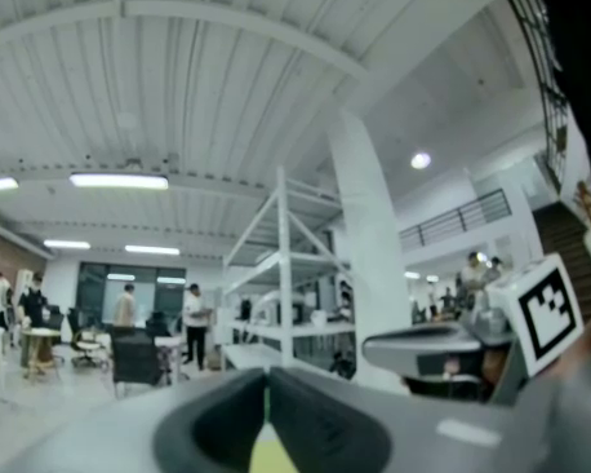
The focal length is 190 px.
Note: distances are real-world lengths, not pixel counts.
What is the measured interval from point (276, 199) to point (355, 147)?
0.659m

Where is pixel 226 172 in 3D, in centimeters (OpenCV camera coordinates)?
(-87.8, -86.4, 244.8)

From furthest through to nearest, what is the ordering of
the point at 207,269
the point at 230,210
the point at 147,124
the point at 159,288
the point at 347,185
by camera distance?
the point at 207,269 > the point at 159,288 > the point at 230,210 > the point at 147,124 > the point at 347,185

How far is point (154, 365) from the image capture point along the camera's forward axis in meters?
1.258

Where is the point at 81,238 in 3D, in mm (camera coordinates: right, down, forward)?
(-4471, -186, 2713)

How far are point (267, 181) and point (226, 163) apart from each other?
642 mm

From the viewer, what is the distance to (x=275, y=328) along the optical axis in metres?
0.986

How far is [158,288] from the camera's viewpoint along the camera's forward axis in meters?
3.889

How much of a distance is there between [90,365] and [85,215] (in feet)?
9.425

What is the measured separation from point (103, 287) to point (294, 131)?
5.376 meters

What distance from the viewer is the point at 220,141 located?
1981 mm

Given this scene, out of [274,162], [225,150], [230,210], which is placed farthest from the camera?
[230,210]

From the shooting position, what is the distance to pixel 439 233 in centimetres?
596.7

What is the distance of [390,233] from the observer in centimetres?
114.9

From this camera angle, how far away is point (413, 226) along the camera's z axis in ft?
21.409

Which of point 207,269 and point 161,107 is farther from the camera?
point 207,269

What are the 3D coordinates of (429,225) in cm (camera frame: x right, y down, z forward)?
(455.3, -49.8, 625.5)

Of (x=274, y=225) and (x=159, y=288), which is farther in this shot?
(x=159, y=288)

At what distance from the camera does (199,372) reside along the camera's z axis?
8.523 feet

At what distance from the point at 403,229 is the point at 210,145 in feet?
22.626

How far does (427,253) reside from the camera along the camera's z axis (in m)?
6.186

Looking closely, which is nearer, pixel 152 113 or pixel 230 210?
pixel 152 113

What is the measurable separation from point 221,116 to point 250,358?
2.476 m
